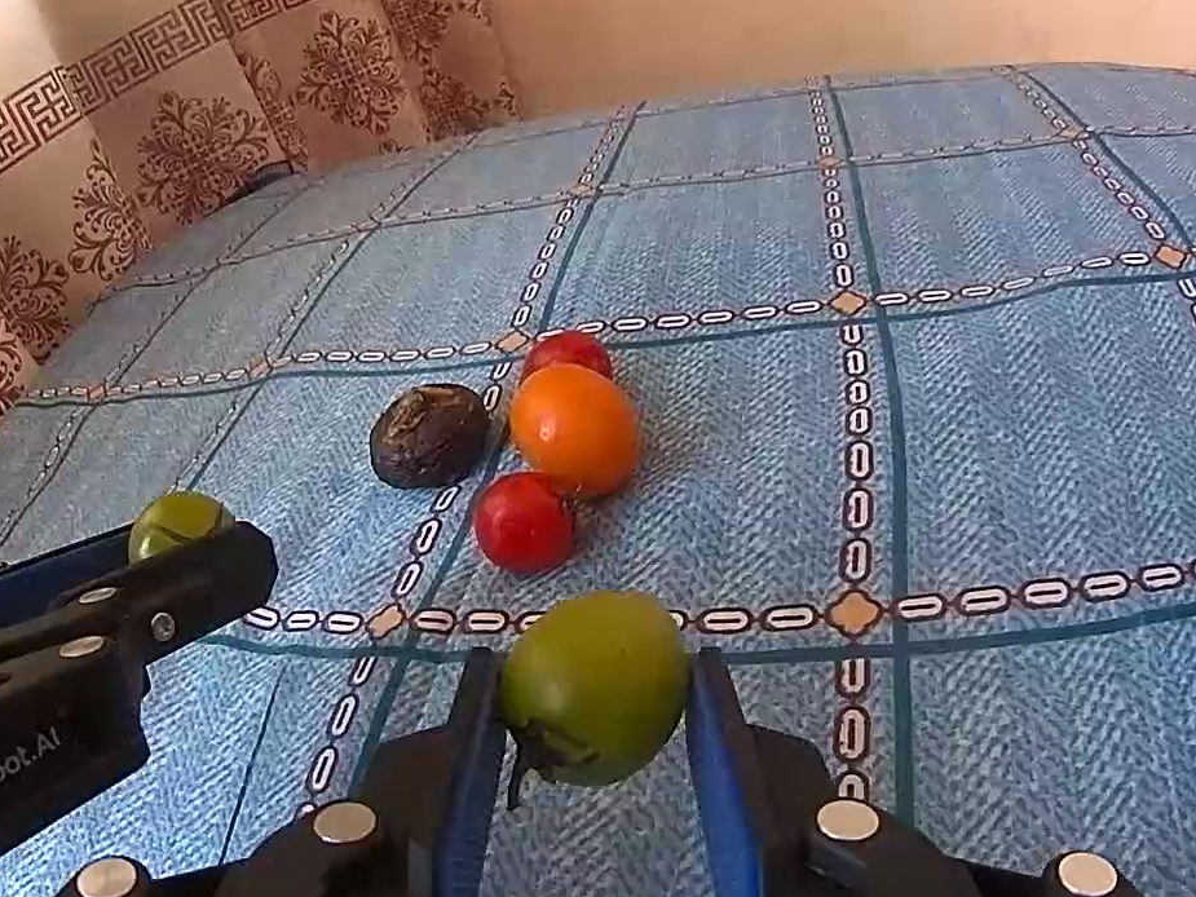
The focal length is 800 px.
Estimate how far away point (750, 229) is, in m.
0.31
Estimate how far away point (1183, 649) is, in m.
0.14
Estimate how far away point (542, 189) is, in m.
0.40
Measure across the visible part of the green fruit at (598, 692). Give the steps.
Real size ≈ 2.8 cm
Edge pixels: (565, 601), (628, 776)
Size in pixels = √((628 - 565)² + (776 - 601)²) = 186 px
